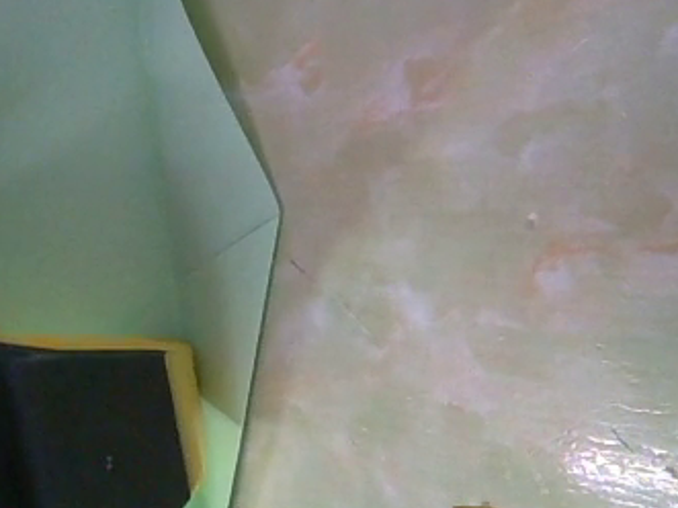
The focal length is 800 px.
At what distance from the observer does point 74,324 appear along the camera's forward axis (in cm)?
21.0

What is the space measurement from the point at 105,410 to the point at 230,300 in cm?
4.3

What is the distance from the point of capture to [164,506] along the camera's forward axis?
0.18 m

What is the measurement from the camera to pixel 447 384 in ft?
0.49

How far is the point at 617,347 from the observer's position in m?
0.12

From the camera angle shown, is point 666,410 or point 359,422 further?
point 359,422

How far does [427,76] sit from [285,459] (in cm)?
10.1

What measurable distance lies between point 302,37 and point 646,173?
7.7 centimetres

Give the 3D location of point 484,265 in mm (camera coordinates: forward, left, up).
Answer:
(137, -25, -2)

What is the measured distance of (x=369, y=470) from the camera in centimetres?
17.0

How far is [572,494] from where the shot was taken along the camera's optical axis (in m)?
0.13

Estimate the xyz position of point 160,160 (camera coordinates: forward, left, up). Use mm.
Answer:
(209, 46, 24)

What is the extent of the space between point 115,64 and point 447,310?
11.8 cm

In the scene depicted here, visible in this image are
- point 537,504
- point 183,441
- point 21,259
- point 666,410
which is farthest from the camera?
point 21,259

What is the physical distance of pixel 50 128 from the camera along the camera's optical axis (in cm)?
20.8

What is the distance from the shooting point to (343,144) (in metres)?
0.16

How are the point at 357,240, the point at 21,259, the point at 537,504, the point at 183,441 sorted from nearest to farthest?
the point at 537,504 → the point at 357,240 → the point at 183,441 → the point at 21,259

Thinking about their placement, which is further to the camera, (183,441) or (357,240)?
(183,441)

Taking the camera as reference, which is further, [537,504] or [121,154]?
[121,154]

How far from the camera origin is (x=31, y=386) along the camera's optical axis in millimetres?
154

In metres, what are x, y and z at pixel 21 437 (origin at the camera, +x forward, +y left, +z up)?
(0.154, 0.061, -0.035)

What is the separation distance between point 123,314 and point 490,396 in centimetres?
11.1

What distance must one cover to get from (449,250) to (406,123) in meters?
0.02
